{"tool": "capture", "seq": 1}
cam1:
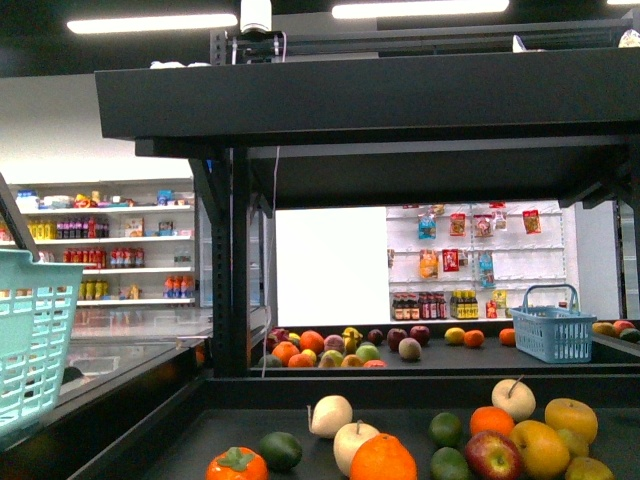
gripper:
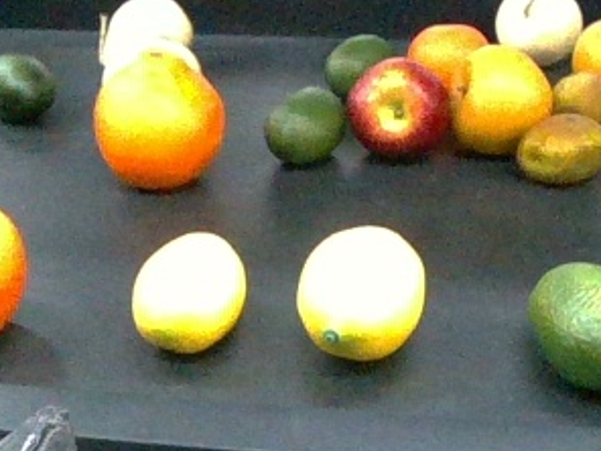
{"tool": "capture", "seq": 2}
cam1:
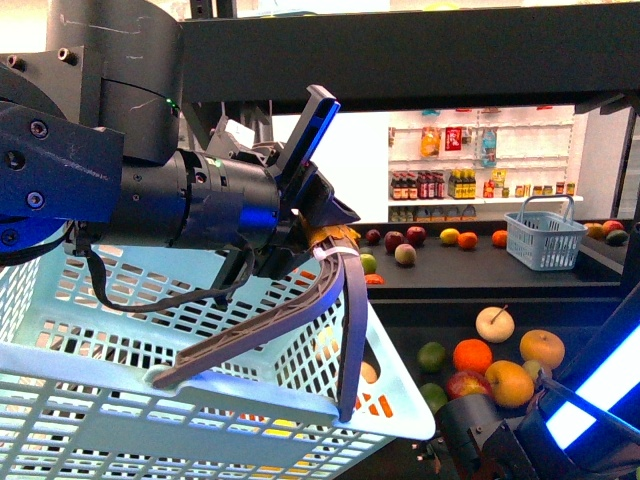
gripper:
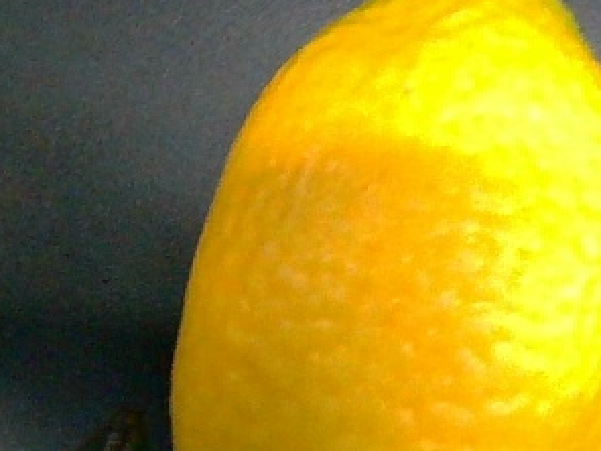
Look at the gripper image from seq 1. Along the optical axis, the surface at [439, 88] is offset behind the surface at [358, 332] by 10.3 inches.
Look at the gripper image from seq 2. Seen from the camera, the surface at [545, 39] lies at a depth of 3.1 inches.
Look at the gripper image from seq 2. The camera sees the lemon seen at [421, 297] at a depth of 2.8 inches.
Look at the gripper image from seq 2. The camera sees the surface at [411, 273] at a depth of 2.8 inches.
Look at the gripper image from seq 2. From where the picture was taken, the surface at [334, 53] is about 3.2 inches away.
